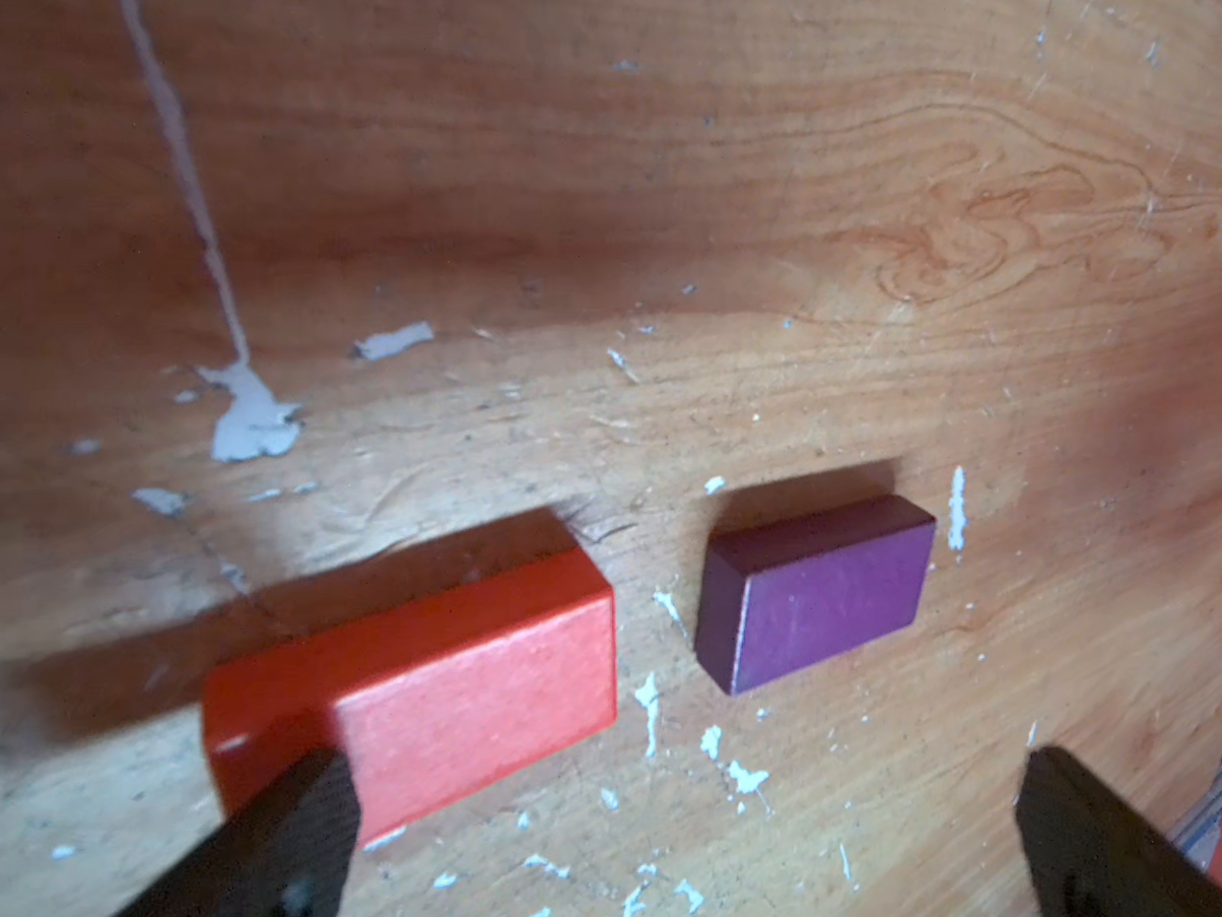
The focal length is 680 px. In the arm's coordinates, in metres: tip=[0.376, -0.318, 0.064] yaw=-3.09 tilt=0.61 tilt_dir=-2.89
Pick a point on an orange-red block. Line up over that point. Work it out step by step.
Orange-red block: at (434, 703)
Going straight down, the gripper lands at: (591, 664)
Gap right in the image: about -0.026 m
Gap up in the image: about 0.005 m (measured in the arm's xy plane; from this camera angle, the point appears below the landing spot)
Image right, in the arm's axes = (cos(yaw), sin(yaw)) = (cos(-3.09), sin(-3.09)) = (-0.999, -0.052)
Image up, in the arm's axes = (-sin(yaw), cos(yaw)) = (0.052, -0.999)
Move = gap right * image right + gap up * image up = -0.026 * (-0.999, -0.052) + 0.005 * (0.052, -0.999) = (0.026, -0.004) m
Target = tip + move = (0.376, -0.318) + (0.026, -0.004) = (0.402, -0.322) m
Distance to move = sqrt(0.026^2 + (-0.004)^2) = 0.026 m
Already lined up (within 0.02 m)? 0.026 >= 0.02, so no
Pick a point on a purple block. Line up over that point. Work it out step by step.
Purple block: at (817, 596)
Going straight down, the gripper lands at: (591, 664)
Gap right in the image: about 0.055 m
Gap up in the image: about -0.009 m (measured in the arm's xy plane; from this camera angle, the point appears above the landing spot)
Image right, in the arm's axes = (cos(yaw), sin(yaw)) = (cos(-3.09), sin(-3.09)) = (-0.999, -0.052)
Image up, in the arm's axes = (-sin(yaw), cos(yaw)) = (0.052, -0.999)
Move = gap right * image right + gap up * image up = 0.055 * (-0.999, -0.052) + (-0.009) * (0.052, -0.999) = (-0.055, 0.006) m
Target = tip + move = (0.376, -0.318) + (-0.055, 0.006) = (0.321, -0.312) m
Distance to move = sqrt((-0.055)^2 + 0.006^2) = 0.055 m
Already lined up (within 0.02 m)? 0.055 >= 0.02, so no
